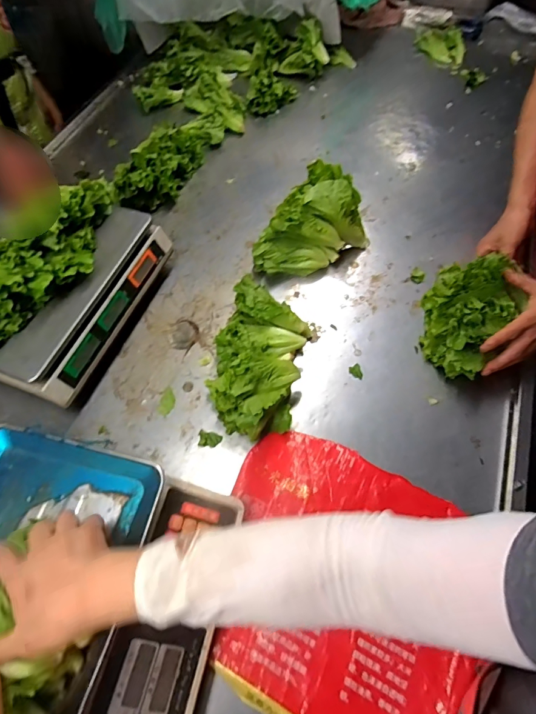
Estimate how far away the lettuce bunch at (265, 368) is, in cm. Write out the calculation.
Edges: (264, 285), (228, 434)
Real size ≈ 22.9 cm
Size in the image = √((264 − 228)² + (434 − 285)²) = 153 px
Focal length ≈ 390 px
Distance from the camera = focal length × real size ÷ size in the image = 390 × 22.9 ÷ 153 = 58.4 cm
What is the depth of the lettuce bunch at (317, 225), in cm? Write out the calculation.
Edges: (314, 160), (314, 273)
Real size ≈ 20.1 cm
Size in the image = 273 − 160 = 113 px
Distance from the camera = focal length × real size ÷ size in the image = 390 × 20.1 ÷ 113 = 69.4 cm
